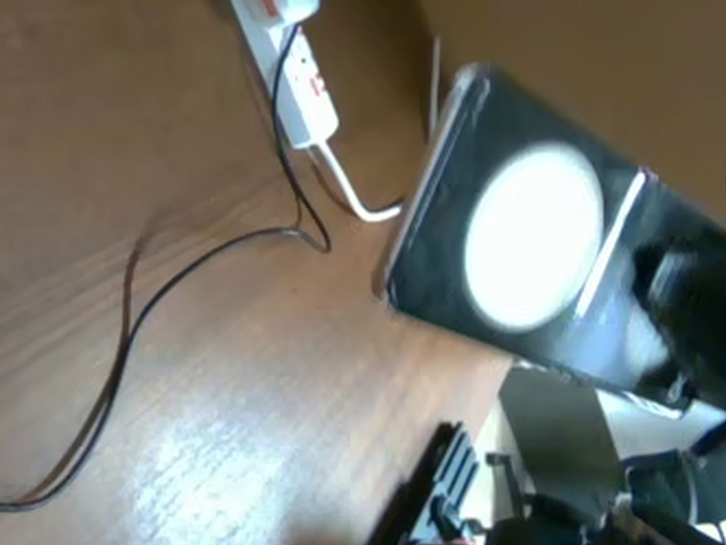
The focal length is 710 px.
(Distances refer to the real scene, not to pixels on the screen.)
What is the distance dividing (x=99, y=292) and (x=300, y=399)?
0.690 ft

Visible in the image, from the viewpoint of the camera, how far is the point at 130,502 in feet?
1.379

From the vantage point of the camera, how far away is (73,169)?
1.421 feet

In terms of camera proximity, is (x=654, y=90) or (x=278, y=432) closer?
(x=278, y=432)

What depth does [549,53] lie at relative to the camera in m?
0.918

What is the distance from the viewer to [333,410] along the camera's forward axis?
62.0cm

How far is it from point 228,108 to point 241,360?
8.19 inches

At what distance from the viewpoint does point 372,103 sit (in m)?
0.796

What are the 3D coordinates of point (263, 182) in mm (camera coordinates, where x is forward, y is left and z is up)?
(599, 86, 76)

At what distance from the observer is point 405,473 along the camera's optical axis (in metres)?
0.703

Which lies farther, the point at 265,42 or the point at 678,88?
the point at 678,88

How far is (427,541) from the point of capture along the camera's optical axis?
25.48 inches

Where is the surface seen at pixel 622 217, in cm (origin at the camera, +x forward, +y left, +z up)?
(23.9, -8.2, 1.7)

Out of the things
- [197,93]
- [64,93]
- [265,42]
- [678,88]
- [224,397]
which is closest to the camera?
[64,93]

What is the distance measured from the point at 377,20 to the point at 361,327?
1.257 ft

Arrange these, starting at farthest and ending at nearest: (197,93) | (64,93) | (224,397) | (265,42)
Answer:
(265,42) > (197,93) > (224,397) > (64,93)

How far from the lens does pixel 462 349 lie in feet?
2.852

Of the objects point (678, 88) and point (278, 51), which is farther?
point (678, 88)

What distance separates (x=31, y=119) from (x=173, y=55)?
151 millimetres

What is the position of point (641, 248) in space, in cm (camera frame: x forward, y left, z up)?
(24.9, -9.2, 0.8)

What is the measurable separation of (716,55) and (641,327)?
2.285 feet

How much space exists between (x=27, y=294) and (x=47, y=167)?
0.082 metres

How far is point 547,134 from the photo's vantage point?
21.1 cm
